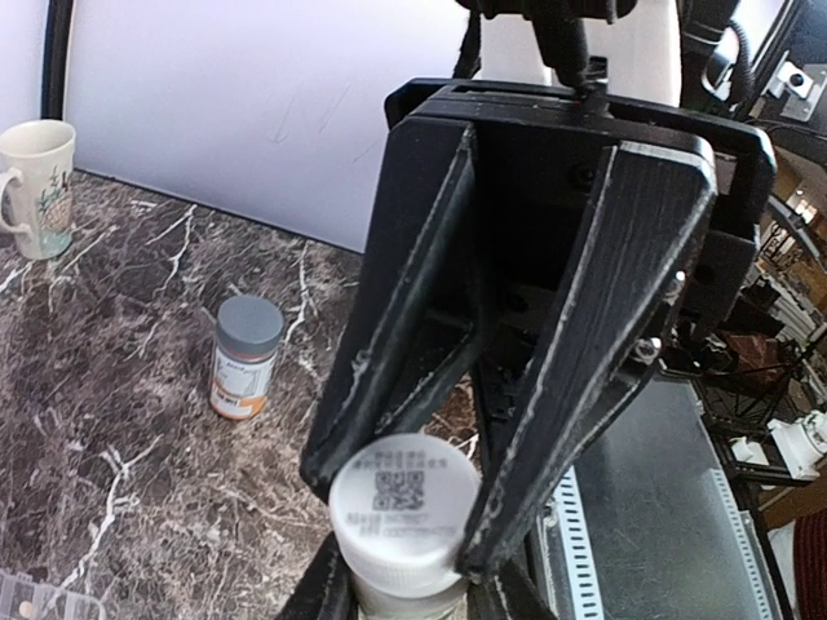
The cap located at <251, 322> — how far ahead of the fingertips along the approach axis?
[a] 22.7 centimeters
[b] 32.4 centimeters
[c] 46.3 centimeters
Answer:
[a]
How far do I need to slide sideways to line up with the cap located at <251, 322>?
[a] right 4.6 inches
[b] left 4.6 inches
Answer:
[b]
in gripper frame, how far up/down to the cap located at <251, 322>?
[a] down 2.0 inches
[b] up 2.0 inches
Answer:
[a]
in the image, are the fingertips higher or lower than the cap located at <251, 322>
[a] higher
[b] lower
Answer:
[b]
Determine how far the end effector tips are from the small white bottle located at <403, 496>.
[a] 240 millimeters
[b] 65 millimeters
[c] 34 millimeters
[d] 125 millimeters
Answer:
[c]
